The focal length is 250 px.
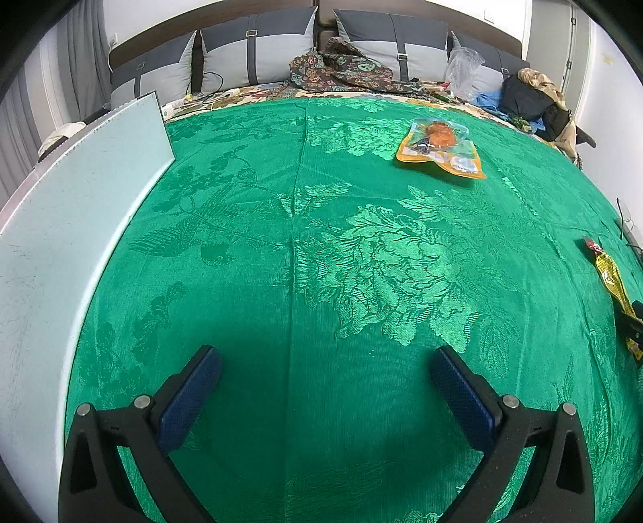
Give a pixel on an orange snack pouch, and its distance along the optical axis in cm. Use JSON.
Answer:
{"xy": [440, 147], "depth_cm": 22.0}

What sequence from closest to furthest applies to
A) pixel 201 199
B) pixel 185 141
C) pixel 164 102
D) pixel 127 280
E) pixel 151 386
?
pixel 151 386
pixel 127 280
pixel 201 199
pixel 185 141
pixel 164 102

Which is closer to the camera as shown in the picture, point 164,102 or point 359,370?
point 359,370

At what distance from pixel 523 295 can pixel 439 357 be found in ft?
0.30

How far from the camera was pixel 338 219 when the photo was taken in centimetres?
16.9

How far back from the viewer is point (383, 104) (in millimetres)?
365

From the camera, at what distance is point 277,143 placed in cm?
24.7

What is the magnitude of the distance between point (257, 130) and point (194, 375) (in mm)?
306

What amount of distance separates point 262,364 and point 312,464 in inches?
2.07

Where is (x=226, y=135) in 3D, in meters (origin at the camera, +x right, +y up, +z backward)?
(-0.134, 0.190, -0.277)

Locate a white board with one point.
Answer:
[72, 209]

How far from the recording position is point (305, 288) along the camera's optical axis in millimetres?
136

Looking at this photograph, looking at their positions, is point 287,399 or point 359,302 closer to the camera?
point 287,399

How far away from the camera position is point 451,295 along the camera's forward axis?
0.13 metres

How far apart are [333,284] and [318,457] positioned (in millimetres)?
90

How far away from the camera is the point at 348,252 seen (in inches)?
5.97

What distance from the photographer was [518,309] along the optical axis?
0.12 m

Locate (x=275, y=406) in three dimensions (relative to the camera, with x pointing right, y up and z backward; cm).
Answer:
(-2.2, -5.8, -9.9)

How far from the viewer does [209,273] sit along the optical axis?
142mm
